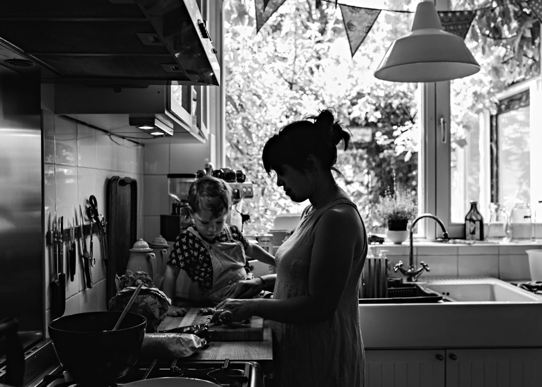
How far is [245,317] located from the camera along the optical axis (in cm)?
139

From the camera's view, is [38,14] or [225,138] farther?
[225,138]

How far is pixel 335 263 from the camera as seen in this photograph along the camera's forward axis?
1319mm

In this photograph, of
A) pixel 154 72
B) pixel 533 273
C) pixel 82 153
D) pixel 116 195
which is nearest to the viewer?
pixel 154 72

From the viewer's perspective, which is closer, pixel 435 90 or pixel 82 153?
pixel 82 153

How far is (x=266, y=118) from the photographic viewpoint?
10.6 ft

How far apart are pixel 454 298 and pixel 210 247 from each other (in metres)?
1.38

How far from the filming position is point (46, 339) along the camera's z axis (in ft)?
4.16

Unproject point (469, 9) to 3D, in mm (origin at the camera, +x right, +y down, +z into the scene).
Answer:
(1123, -1038, 3111)

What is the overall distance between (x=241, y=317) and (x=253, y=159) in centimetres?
188

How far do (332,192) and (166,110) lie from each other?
0.49m

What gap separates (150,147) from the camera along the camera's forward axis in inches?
103

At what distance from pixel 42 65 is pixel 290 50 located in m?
2.14

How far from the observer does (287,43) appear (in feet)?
10.4

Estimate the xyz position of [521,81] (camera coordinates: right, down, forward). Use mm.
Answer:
(1544, -689, 3398)

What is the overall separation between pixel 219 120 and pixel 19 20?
2.08 meters

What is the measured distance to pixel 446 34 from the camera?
2064mm

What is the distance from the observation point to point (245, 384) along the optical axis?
1.04m

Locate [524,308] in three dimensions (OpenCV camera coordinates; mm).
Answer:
(991, 452, 2154)

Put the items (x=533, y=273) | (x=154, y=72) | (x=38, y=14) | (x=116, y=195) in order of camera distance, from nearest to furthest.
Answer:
(x=38, y=14) → (x=154, y=72) → (x=116, y=195) → (x=533, y=273)

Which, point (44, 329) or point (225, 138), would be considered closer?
point (44, 329)

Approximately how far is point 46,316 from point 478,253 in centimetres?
223

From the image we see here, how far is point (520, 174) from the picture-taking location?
11.1ft
